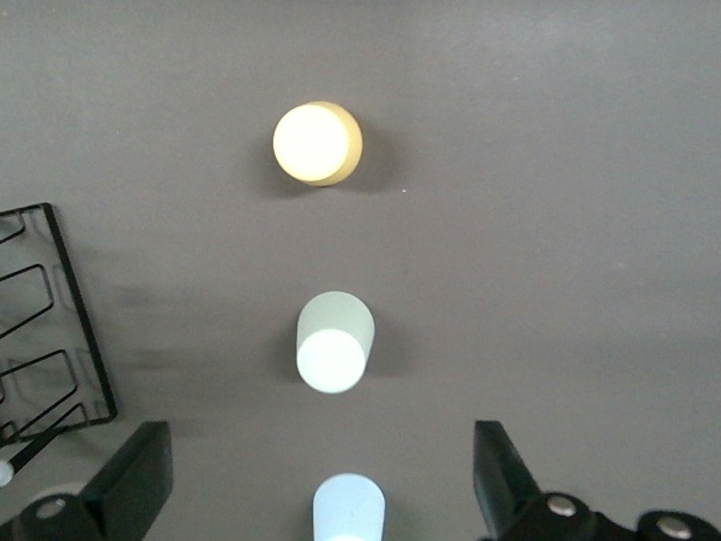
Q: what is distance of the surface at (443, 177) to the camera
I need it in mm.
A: 477
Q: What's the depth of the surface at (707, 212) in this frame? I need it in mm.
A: 489
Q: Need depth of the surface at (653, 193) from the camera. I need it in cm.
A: 48
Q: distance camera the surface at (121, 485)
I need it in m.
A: 0.12
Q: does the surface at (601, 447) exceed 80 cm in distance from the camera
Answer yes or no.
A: No.
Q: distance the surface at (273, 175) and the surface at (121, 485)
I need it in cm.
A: 38
